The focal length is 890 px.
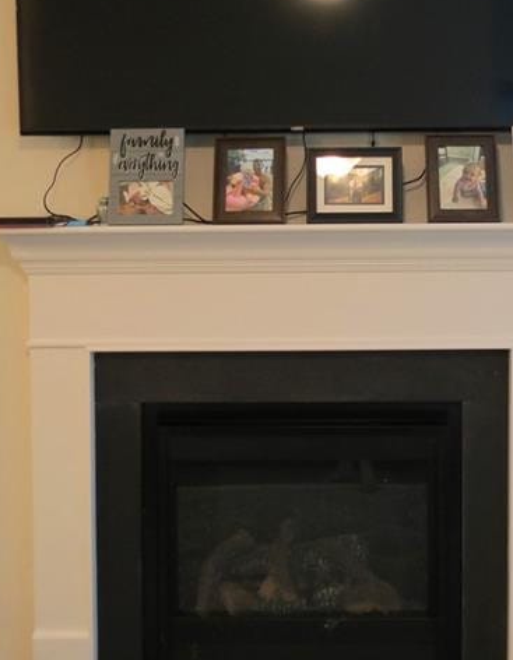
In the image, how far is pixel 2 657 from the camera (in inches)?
104

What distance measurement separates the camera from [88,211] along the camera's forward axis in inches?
98.4

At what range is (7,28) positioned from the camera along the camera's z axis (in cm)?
245

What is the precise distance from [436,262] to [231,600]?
1130 millimetres

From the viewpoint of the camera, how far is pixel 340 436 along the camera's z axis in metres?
2.50

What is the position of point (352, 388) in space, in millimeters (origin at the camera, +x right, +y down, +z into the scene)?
(266, 158, 2450)

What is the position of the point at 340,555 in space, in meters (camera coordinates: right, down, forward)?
(0.24, 0.64, 2.60)

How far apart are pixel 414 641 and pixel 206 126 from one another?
154 centimetres

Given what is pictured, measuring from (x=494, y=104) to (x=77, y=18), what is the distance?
1.15 meters

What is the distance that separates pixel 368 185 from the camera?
2354 mm

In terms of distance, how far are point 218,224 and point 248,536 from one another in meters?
0.90

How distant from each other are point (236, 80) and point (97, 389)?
0.93 m

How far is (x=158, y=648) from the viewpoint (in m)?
2.59

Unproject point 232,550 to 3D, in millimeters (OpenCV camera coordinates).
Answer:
(-65, 626, 2614)

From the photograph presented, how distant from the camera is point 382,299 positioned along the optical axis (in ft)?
7.83

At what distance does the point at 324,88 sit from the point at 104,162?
0.65 m

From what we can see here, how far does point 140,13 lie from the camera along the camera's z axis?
2.34 metres

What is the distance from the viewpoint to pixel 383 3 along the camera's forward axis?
2.29 meters
